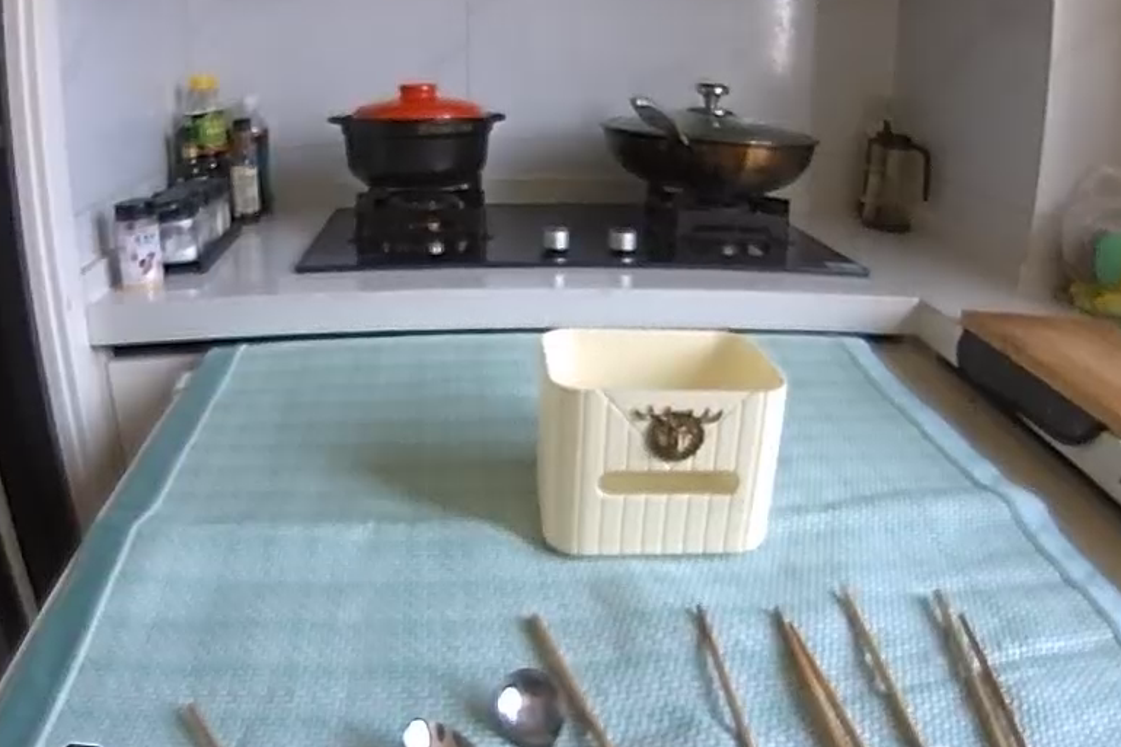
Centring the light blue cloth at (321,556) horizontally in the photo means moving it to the right.
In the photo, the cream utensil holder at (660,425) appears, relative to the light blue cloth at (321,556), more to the right.
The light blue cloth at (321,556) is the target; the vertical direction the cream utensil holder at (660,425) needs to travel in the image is down.
